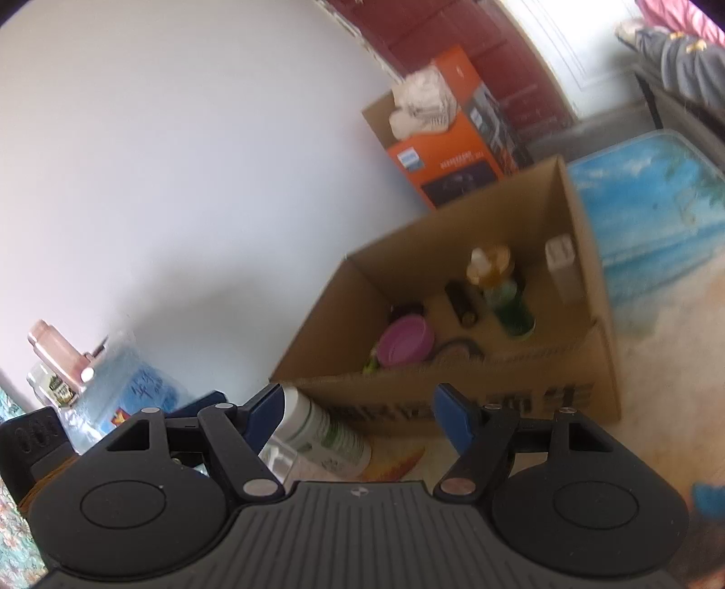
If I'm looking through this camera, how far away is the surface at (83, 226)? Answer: Roughly 64.9 cm
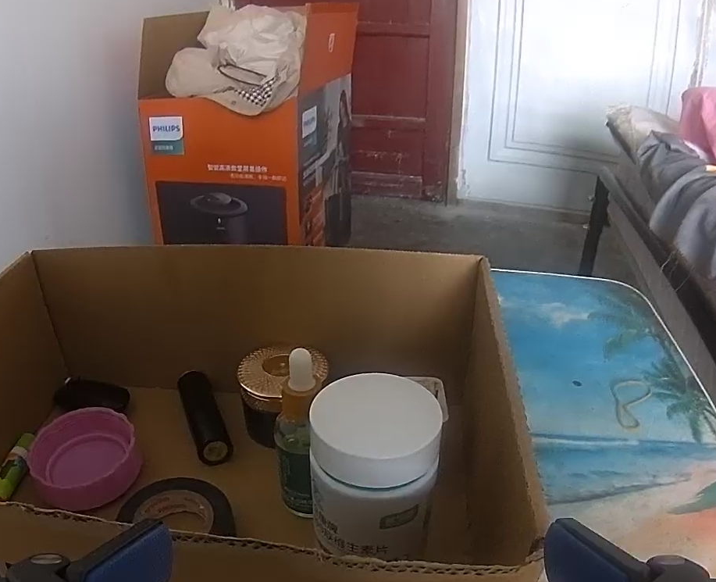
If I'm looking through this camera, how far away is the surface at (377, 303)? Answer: Roughly 35.5 cm
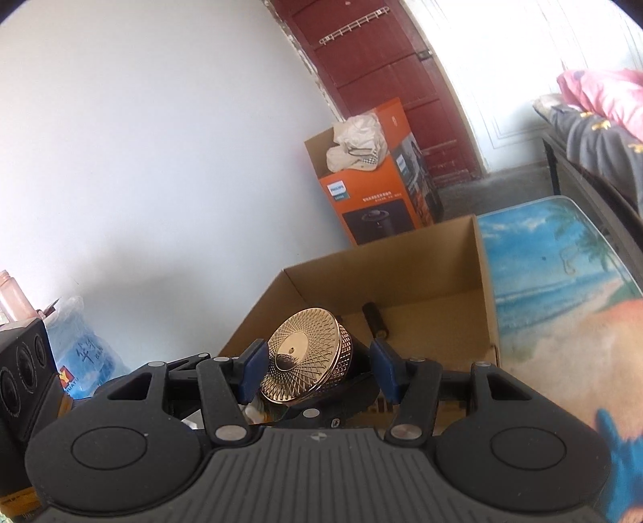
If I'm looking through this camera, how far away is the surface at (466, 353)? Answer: Roughly 30.2 cm
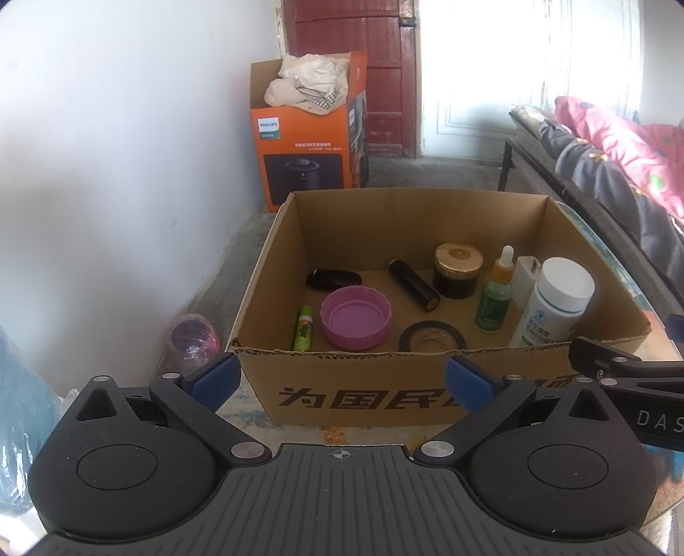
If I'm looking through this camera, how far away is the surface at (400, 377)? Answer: Roughly 18.5 cm
